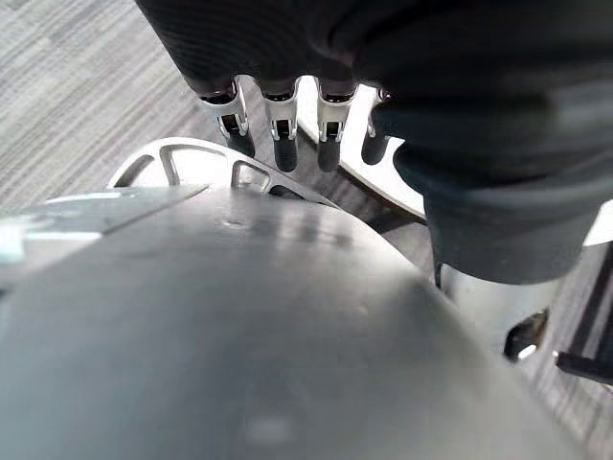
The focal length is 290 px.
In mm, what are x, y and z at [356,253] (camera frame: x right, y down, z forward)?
(19, 7, 132)

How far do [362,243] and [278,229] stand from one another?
0.043 metres

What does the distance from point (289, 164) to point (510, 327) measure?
0.175 meters

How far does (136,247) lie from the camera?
4.28 inches

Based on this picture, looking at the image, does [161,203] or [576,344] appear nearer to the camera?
[161,203]

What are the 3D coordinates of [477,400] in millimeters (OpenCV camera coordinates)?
(42, 41, 75)

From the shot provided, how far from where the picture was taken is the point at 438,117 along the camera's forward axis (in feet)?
0.199

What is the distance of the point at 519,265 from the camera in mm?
76

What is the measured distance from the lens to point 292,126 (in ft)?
0.496

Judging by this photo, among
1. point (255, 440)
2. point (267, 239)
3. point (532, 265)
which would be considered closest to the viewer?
point (255, 440)

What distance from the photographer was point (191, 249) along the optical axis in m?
0.113

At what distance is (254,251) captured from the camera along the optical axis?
119mm

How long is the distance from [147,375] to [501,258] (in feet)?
0.293

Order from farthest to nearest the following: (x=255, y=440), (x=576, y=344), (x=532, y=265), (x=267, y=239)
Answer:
(x=576, y=344), (x=267, y=239), (x=532, y=265), (x=255, y=440)

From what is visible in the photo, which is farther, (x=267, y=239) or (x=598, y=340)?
(x=598, y=340)

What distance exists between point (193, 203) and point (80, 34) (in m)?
0.706

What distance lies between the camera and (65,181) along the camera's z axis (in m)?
0.543

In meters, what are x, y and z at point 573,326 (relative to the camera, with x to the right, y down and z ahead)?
(0.649, 0.219, 0.726)

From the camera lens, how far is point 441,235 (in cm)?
8.1

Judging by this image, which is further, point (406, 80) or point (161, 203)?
point (161, 203)

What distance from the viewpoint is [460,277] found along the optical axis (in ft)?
0.286

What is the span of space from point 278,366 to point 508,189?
65mm
